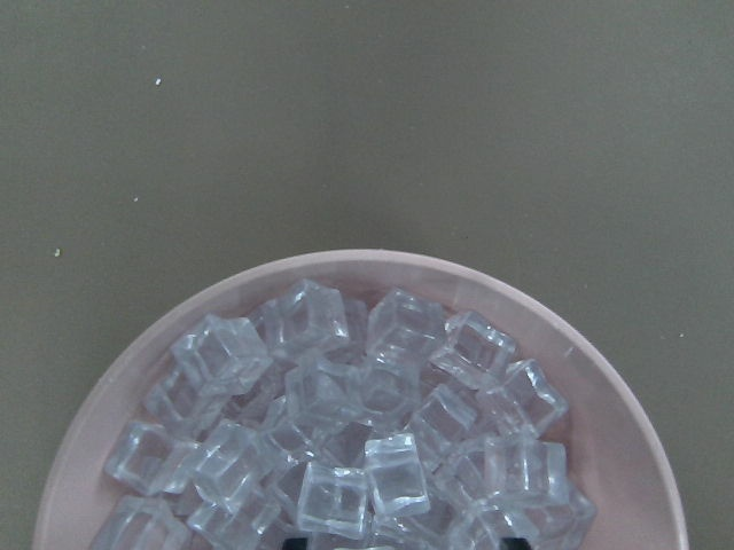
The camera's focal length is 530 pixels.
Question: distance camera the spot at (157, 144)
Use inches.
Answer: 10.5 inches

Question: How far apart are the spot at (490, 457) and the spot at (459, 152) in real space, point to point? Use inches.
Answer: 5.7 inches

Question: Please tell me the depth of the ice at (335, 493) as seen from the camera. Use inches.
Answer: 8.2 inches

